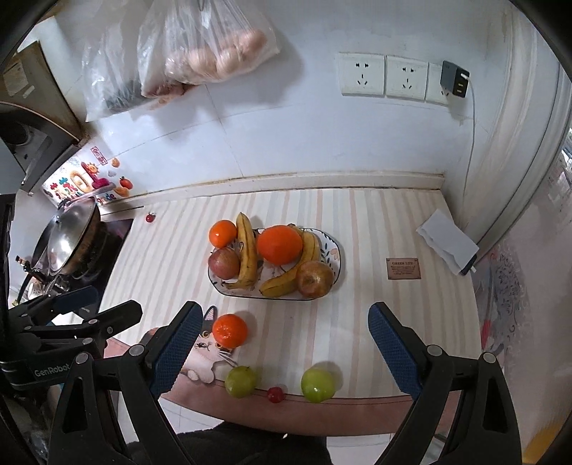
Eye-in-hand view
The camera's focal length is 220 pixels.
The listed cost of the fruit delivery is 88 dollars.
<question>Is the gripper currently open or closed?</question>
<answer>The gripper is open.</answer>
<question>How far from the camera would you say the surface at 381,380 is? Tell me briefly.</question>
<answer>Its depth is about 29.8 centimeters.</answer>
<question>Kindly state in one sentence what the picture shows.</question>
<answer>The picture shows a robotic or hand-held gripper facing a striped kitchen surface on which fruit is arranged on and around a plate.</answer>
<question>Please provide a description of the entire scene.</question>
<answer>A striped surface stands against a white tiled wall and holds a plate of bananas and other round produce, with further pieces lying loose nearby. Plastic bags hang above on the left, near a lidded metal pan, and electrical outlets are mounted on the wall to the right. Two dark gripper fingers extend into the foreground.</answer>
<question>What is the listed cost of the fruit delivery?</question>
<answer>The listed cost of the fruit delivery is 88 dollars.</answer>
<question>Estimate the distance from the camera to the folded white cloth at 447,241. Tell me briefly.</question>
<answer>That's 38.7 centimeters.</answer>
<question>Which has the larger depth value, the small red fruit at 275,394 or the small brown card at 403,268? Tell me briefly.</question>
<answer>That would be the small brown card.</answer>
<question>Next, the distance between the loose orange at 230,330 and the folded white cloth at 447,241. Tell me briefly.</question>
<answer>Somewhere around 47.7 centimeters.</answer>
